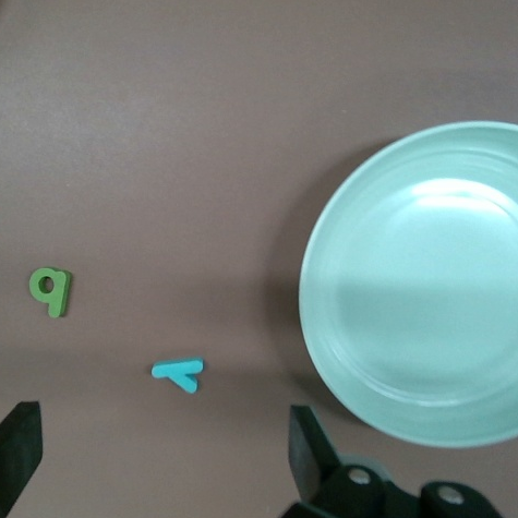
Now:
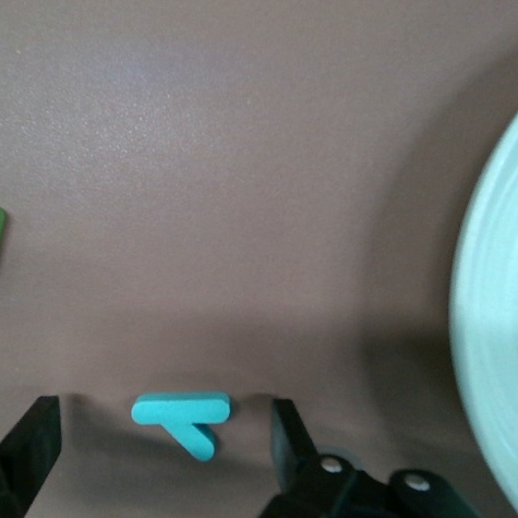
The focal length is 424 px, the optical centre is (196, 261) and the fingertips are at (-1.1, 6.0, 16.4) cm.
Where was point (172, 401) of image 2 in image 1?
[172, 364]
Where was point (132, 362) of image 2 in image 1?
[149, 346]
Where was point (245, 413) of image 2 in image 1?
[212, 366]
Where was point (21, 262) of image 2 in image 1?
[82, 299]
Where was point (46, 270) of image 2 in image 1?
[97, 303]
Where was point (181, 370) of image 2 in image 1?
[176, 347]
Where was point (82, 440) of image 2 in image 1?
[124, 390]
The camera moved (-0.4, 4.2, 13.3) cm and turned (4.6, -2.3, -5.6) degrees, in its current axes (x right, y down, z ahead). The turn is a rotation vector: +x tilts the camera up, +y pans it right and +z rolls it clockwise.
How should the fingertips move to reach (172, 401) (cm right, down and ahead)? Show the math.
Match in image 1: (172, 364)
Lens distortion: small
Without the rotation = (172, 364) rotated by (-4.6, 2.3, 5.6) degrees = (177, 398)
Parallax in x = 177 - 172 = 5 px, too small to triangulate
Depth by eye ≈ 15.0 cm
Right of the camera = (x - centre x) * depth / focal length = (172 - 196) * 15.0 / 424 = -0.8 cm
Down from the camera = (y - centre y) * depth / focal length = (401 - 261) * 15.0 / 424 = 5.0 cm
Offset = (right, down, depth) - fingertips = (-0.8, 5.0, 15.0) - (-1.1, 6.0, 16.4) = (0.3, -1.0, -1.4) cm
Is that point where the fingertips would close? maybe
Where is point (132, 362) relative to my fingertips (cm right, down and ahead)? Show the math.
Match in image 1: (149, 346)
Lens distortion: small
Without the rotation = (149, 346) rotated by (-4.6, 2.3, 5.6) degrees = (156, 377)
Parallax in x = 156 - 132 = 24 px
Pixels from centre = 156 - 196 = -40 px
Depth = (focal length * move right - pixels from centre * move ahead) / parallax = (424 * (-0.4) - (-40) * 13.3) / 24 = (-169.6 - (-532)) / 24 = 362.4 / 24 = 15.1 cm
Right of the camera = (x - centre x) * depth / focal length = (132 - 196) * 15.1 / 424 = -2.3 cm
Down from the camera = (y - centre y) * depth / focal length = (362 - 261) * 15.1 / 424 = 3.6 cm
Offset = (right, down, depth) - fingertips = (-2.3, 3.6, 15.1) - (-1.1, 6.0, 16.4) = (-1.2, -2.4, -1.3) cm
Is that point where the fingertips would close? no
